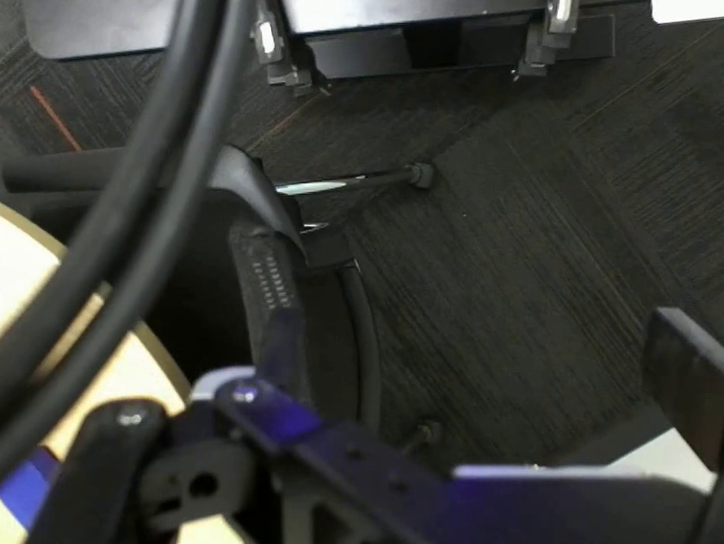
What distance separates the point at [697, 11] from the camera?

Close to 43.3 cm.

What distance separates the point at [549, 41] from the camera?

Close to 43.6 cm.

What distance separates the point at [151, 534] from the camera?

Close to 10.3 cm.

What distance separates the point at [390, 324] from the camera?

Close to 133.8 cm.

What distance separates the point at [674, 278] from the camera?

Close to 125.5 cm.

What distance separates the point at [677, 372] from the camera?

Close to 14.4 cm.

